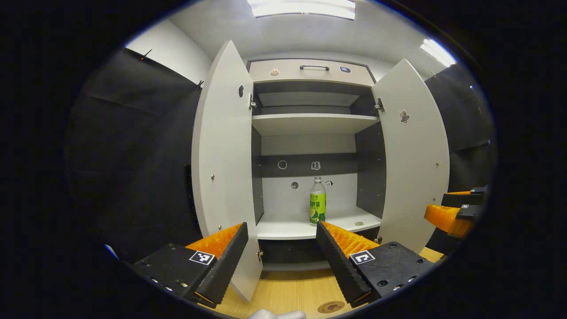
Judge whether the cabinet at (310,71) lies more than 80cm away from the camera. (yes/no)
No.
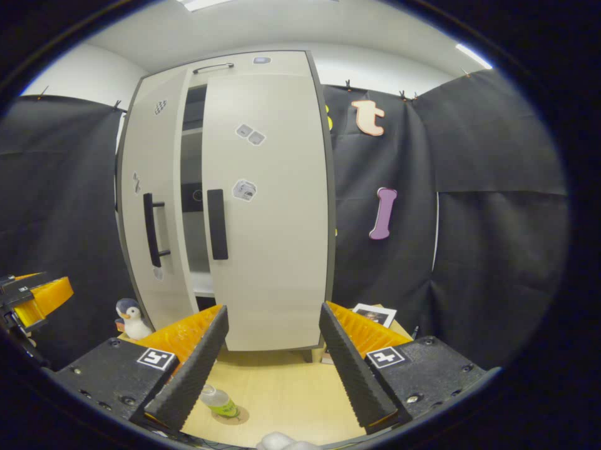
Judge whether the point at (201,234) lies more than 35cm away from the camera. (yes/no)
Yes.
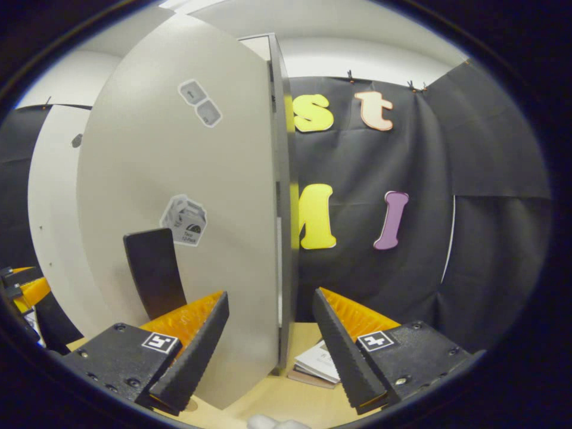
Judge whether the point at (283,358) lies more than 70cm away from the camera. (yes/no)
No.
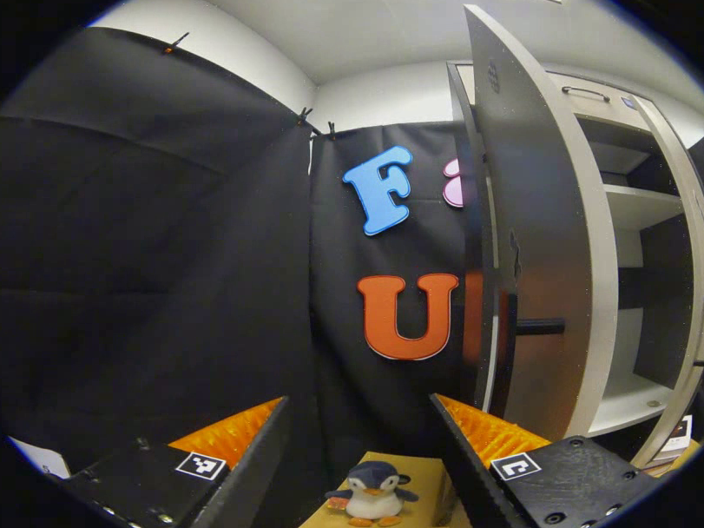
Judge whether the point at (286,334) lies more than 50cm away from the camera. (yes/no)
Yes.
